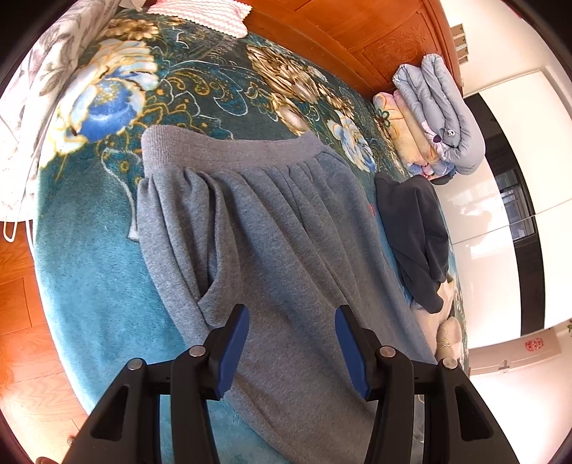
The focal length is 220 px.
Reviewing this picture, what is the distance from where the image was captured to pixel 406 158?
2.616 feet

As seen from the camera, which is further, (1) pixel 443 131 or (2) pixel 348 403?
(1) pixel 443 131

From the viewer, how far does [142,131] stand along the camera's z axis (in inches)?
5.95

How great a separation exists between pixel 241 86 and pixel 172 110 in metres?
0.154

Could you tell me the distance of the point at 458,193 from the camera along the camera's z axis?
1.311 metres

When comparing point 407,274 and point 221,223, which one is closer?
point 221,223

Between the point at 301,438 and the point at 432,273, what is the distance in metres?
0.416

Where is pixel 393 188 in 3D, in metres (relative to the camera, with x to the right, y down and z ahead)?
(0.241, -0.147, 0.457)

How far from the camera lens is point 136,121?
147 mm

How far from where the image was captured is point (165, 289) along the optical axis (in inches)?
4.78

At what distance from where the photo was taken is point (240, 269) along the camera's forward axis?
0.172 metres

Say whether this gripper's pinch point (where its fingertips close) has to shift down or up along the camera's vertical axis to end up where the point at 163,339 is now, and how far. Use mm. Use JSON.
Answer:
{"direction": "down", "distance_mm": 29}

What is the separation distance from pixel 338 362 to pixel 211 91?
372 millimetres

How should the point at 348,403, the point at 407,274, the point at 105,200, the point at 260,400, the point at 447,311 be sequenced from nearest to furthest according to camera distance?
the point at 105,200 < the point at 260,400 < the point at 348,403 < the point at 407,274 < the point at 447,311

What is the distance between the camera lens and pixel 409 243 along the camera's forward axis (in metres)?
0.422

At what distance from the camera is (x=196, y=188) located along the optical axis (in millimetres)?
138

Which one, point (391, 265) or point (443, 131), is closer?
point (391, 265)

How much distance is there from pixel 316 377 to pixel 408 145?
949 millimetres

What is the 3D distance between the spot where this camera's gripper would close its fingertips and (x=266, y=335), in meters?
0.069

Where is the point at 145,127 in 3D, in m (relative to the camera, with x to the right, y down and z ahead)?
(-0.139, -0.120, 0.153)

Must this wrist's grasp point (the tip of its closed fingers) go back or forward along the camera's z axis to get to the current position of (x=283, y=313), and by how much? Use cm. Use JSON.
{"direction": "forward", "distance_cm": 6.7}

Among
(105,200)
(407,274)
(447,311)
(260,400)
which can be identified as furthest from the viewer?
(447,311)

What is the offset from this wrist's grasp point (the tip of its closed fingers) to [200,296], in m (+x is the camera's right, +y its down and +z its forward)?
(-0.056, -0.006, 0.001)

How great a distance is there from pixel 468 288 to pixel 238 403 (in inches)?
78.67

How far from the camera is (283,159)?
0.248 meters

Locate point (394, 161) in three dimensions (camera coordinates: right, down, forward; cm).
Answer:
(40.9, -35.3, 73.8)

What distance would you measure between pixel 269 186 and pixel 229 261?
89 mm
